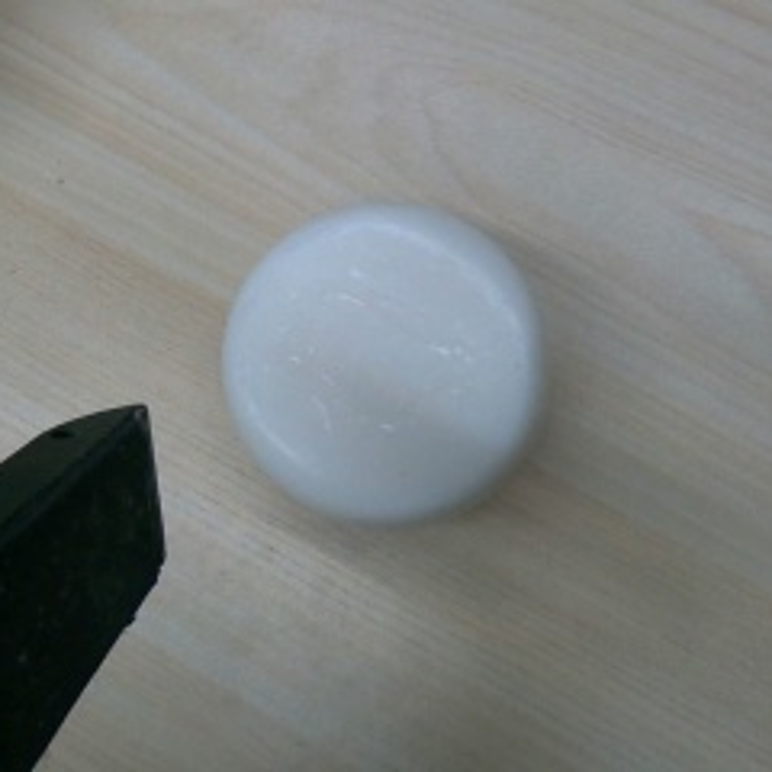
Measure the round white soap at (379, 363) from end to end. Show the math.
True size ≈ 6.2 cm
Opposite edges: (223, 363), (538, 363)
Apparent size = 538 - 223 = 315 px
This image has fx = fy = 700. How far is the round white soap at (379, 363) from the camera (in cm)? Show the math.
Depth = focal length × true size / apparent size = 700 × 6.2 / 315 = 13.8 cm
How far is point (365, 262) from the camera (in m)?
0.138
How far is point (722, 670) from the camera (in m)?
0.159
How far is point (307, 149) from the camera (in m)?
0.179
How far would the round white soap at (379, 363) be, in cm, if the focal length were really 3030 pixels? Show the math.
Depth = focal length × true size / apparent size = 3030 × 6.2 / 315 = 59.6 cm
